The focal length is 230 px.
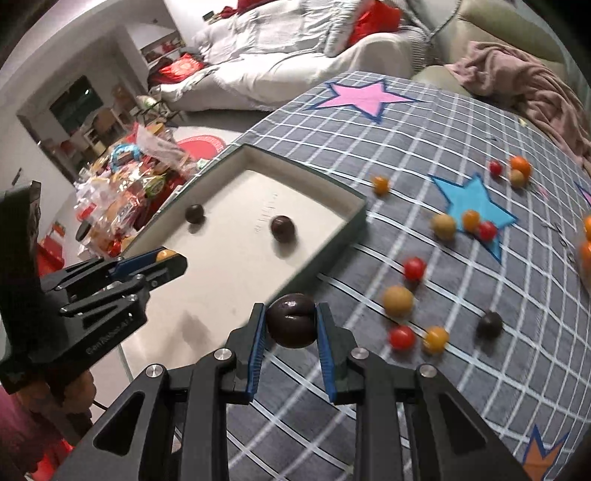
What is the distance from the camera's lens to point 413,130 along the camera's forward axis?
300 millimetres

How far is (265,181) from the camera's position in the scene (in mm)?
296

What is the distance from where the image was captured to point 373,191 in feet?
0.818

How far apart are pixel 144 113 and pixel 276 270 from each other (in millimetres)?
2585

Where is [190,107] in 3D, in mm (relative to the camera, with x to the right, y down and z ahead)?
(-1044, -1357, 1874)

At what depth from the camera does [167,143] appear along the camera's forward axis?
659mm

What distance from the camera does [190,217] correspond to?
272 millimetres

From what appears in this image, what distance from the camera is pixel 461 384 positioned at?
12.3 centimetres

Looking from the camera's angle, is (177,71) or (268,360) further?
(177,71)

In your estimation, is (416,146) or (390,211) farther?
(416,146)

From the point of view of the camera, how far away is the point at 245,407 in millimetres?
155

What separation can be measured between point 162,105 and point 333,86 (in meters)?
2.429

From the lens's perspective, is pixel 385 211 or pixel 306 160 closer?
pixel 385 211

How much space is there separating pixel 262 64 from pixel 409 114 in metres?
1.223

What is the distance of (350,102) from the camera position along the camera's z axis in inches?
15.20

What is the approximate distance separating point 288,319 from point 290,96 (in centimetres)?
127.9

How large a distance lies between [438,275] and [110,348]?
25.1 cm

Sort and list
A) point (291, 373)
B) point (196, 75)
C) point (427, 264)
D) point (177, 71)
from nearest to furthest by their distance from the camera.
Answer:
point (291, 373) → point (427, 264) → point (196, 75) → point (177, 71)

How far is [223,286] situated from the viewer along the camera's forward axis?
0.222 m

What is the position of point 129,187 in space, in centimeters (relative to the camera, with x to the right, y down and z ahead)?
(-51.5, -17.4, 56.9)

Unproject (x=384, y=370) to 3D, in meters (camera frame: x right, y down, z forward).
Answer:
(0.029, 0.042, 0.062)

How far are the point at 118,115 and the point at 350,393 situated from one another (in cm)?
570.0

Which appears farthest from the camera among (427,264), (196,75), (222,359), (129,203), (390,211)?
(196,75)
